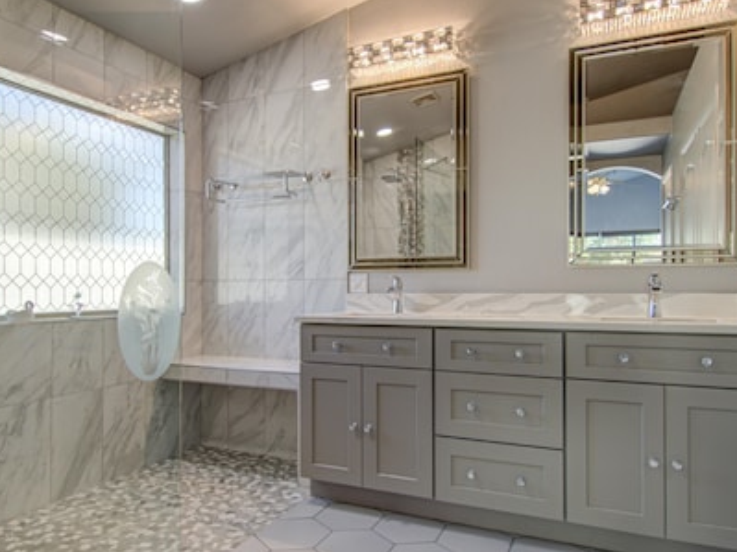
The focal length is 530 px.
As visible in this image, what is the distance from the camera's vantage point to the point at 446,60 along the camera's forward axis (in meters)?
2.76

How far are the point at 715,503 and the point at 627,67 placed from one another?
70.9 inches

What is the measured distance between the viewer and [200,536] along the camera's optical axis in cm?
217

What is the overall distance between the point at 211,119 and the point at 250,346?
152 cm

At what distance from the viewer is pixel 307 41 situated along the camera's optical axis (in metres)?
3.14

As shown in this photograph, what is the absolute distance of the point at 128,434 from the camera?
2.77 metres

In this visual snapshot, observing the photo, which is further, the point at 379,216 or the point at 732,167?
the point at 379,216

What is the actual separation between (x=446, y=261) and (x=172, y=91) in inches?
70.8

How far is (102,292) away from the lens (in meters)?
2.50

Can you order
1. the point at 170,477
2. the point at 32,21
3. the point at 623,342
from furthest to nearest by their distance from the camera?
1. the point at 170,477
2. the point at 32,21
3. the point at 623,342

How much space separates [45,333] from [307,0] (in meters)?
2.15

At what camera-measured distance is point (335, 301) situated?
304 centimetres

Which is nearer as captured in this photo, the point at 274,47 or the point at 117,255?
the point at 117,255

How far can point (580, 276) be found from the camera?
8.07ft

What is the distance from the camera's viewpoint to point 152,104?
2.91 m

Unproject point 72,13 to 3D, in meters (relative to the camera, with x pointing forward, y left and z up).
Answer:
(2.50, 1.43, 1.27)

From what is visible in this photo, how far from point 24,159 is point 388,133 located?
5.79 feet

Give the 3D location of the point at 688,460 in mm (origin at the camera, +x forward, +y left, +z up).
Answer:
(1837, -1098, -635)

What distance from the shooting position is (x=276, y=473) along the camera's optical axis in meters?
2.91

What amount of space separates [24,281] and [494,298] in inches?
85.2

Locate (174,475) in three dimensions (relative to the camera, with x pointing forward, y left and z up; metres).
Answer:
(2.84, 1.05, -1.07)

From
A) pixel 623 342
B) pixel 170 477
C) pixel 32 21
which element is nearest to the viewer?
pixel 623 342

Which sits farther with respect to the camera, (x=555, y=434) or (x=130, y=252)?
(x=130, y=252)
